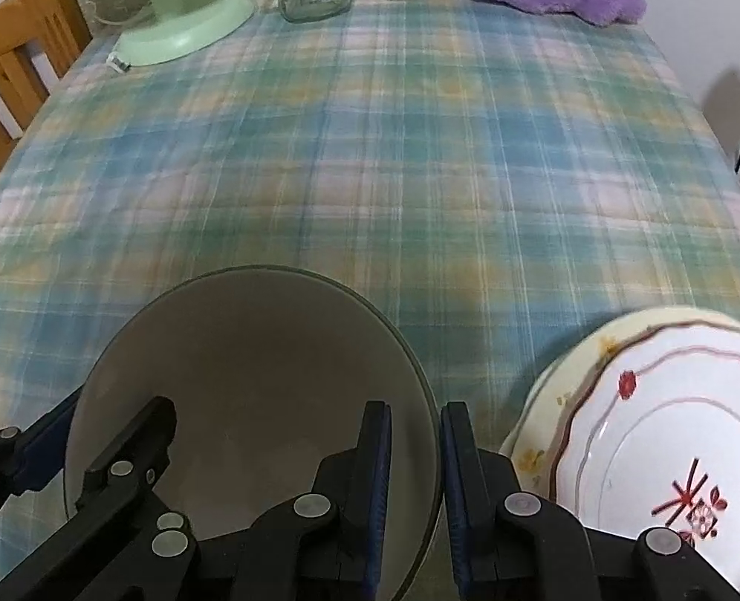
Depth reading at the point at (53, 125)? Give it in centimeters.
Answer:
37.0
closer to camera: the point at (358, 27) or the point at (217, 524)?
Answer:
point at (217, 524)
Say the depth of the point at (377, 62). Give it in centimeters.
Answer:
36.9
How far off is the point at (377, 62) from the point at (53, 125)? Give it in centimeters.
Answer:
34.0
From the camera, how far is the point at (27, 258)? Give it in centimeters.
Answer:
29.0
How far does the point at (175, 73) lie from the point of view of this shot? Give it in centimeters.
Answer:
38.7
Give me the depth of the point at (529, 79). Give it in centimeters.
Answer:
35.2
